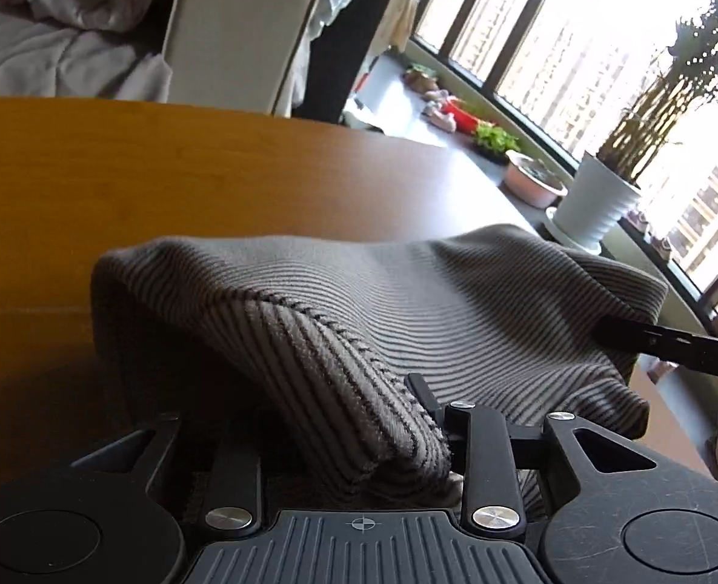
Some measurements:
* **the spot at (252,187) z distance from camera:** 32.9 centimetres.
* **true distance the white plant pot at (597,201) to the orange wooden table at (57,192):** 188.8 centimetres.
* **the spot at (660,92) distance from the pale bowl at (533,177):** 76.9 centimetres.
